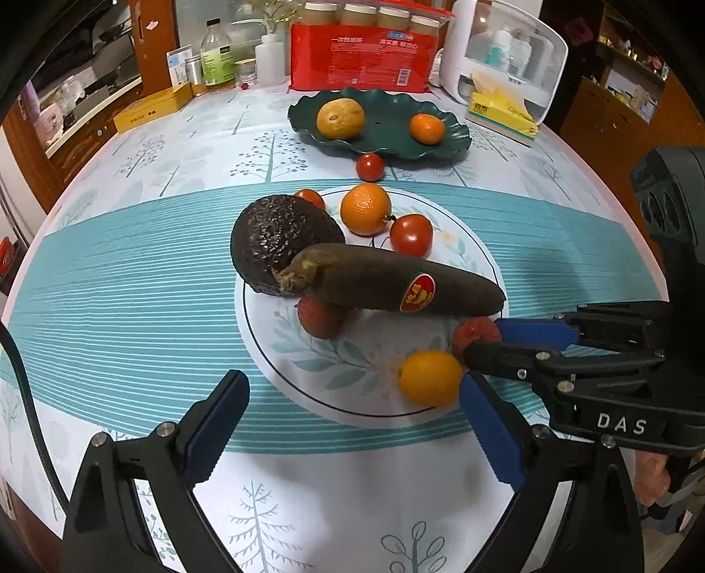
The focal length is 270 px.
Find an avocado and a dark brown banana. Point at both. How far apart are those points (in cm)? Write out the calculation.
Avocado: pixel (277, 238), depth ≈ 13.2 cm
Dark brown banana: pixel (387, 283), depth ≈ 13.6 cm
Gap across the image ≈ 6.0 cm
Depth gap = 13.6 - 13.2 = 0.4 cm
Straight-line distance = sqrt(gap across the image^2 + depth gap^2) = sqrt(6.0^2 + 0.4^2) = 6.0 cm
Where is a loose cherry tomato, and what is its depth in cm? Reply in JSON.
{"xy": [369, 167], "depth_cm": 23.0}
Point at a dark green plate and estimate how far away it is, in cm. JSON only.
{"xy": [387, 150], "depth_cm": 23.4}
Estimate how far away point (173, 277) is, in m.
0.18
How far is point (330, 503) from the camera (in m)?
0.12
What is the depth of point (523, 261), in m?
0.21
